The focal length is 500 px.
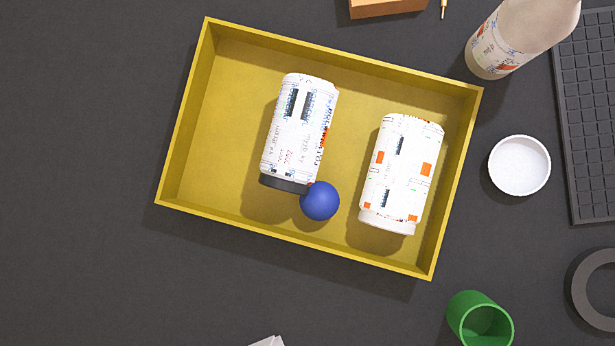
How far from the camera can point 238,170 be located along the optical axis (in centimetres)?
74.2

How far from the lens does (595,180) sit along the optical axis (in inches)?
27.44

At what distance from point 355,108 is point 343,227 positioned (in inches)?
6.87

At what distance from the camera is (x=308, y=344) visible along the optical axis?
0.735 m

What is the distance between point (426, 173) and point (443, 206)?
0.054 meters

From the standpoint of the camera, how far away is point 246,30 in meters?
0.672

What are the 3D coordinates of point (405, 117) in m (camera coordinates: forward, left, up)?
(0.651, -0.126, 0.072)

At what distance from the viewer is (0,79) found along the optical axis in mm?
771

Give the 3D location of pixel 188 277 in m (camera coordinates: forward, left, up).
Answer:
(0.747, 0.177, -0.154)

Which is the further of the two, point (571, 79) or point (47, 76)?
point (47, 76)

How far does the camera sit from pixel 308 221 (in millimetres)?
735

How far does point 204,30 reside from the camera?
67.6 cm

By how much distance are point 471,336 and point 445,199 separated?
0.208m

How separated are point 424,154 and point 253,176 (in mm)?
250

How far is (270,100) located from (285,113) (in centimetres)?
11.1

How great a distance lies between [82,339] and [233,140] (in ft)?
1.233

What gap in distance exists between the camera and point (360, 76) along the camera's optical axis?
0.733m

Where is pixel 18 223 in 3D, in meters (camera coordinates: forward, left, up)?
(0.765, 0.439, -0.077)

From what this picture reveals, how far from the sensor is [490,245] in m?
0.721
